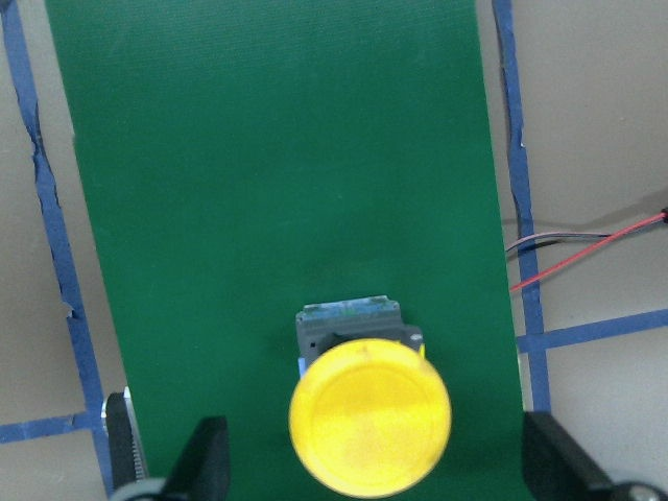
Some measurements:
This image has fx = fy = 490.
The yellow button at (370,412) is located 2.0 cm from the end effector's fingertips.
